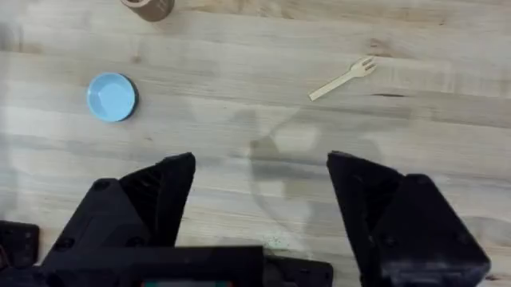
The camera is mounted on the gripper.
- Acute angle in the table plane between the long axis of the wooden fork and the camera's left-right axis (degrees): 27 degrees
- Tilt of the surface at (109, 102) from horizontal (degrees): 2 degrees
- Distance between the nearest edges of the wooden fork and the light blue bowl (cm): 27.7 cm
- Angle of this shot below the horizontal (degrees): 85 degrees
